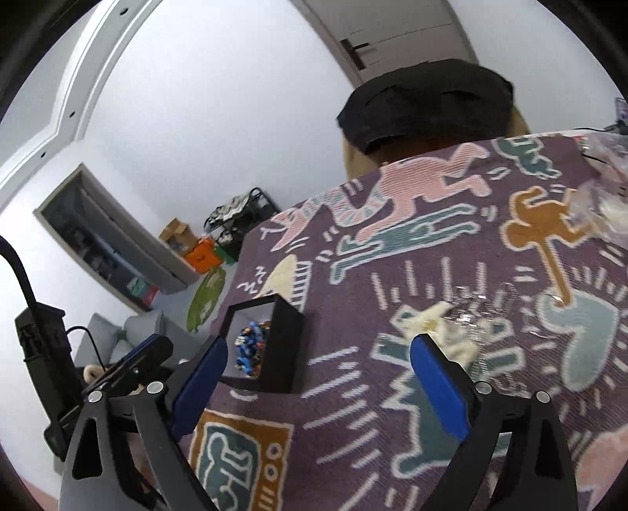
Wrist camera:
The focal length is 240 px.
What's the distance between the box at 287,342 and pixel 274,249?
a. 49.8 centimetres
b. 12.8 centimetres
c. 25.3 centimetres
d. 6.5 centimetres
c

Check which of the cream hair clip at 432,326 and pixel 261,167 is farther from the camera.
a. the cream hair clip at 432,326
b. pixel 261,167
b

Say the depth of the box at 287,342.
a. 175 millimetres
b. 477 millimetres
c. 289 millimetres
c

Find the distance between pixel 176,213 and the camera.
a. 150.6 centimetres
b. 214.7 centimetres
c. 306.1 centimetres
b

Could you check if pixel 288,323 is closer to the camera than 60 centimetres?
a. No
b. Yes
b

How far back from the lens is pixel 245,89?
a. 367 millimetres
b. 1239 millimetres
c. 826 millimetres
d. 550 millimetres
b

